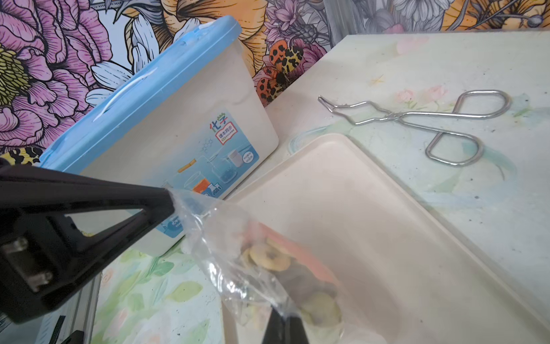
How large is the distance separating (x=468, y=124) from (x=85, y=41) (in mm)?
581

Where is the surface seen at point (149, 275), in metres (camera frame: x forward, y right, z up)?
(0.348, -0.193, -0.150)

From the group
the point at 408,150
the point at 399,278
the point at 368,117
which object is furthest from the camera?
the point at 368,117

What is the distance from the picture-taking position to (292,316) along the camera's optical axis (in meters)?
0.079

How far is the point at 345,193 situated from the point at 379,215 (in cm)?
4.8

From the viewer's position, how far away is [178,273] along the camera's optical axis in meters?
0.318

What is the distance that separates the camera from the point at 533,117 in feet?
0.690

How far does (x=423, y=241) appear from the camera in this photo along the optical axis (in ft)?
0.611

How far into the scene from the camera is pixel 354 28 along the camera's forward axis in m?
0.551

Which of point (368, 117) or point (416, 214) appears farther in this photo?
point (368, 117)

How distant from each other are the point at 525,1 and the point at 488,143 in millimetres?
224

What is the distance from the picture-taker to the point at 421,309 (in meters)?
0.159

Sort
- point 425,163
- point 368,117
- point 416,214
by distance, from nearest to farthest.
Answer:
point 416,214 → point 425,163 → point 368,117

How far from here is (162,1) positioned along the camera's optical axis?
16.93 inches

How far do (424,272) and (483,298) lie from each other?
37 millimetres

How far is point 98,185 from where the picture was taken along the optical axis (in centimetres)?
14.2

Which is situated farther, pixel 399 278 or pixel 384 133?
pixel 384 133

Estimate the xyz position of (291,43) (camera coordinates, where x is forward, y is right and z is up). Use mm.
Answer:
(552, 41, 285)

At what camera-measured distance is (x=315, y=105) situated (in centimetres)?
41.8

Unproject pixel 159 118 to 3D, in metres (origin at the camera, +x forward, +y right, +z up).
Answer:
(0.280, -0.138, 0.058)

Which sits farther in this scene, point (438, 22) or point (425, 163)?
point (438, 22)

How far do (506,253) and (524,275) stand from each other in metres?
0.016

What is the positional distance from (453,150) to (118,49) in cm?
54.2
